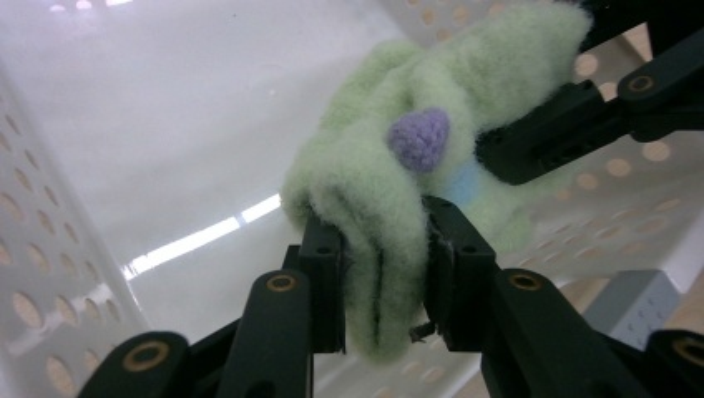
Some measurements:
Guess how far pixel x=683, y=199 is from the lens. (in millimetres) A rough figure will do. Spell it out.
One hundred twenty-three millimetres
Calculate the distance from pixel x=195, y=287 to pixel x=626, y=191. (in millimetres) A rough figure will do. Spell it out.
One hundred ninety-one millimetres
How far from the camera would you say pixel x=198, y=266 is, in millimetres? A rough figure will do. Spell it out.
One hundred forty-nine millimetres
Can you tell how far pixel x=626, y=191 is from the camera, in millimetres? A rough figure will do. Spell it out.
One hundred fifty-nine millimetres
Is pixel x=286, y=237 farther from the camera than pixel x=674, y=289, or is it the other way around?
Pixel x=286, y=237
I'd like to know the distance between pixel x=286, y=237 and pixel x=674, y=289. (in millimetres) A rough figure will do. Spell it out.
One hundred thirty-four millimetres
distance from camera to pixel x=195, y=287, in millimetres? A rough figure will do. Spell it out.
One hundred forty-six millimetres
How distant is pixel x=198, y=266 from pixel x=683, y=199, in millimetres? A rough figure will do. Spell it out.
One hundred eighty-one millimetres
